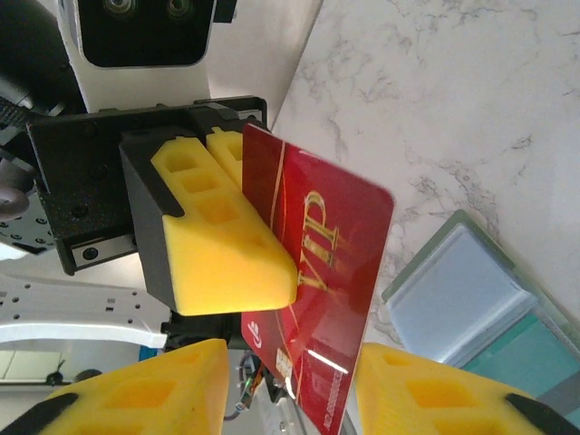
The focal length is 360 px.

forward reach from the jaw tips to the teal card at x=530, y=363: 7.9 cm
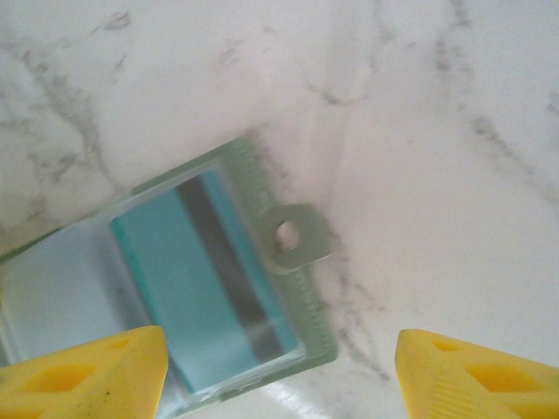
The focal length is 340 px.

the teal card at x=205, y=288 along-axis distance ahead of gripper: 5.1 cm
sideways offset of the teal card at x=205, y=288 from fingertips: 3.3 cm left
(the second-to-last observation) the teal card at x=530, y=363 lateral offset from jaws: 13.5 cm right
